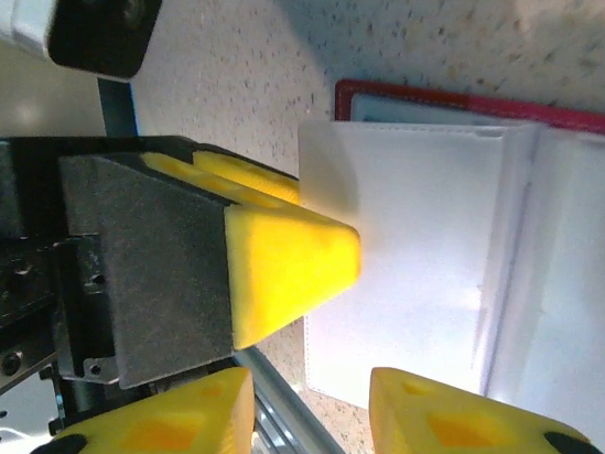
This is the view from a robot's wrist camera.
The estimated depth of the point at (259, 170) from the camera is 15.0 cm.
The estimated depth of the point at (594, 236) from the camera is 9.0 cm.
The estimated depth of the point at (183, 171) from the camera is 11.1 cm.
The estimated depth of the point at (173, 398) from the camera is 7.5 cm.
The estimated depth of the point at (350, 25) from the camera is 15.9 cm.
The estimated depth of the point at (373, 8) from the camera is 14.7 cm.
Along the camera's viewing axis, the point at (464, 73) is 12.1 cm out.
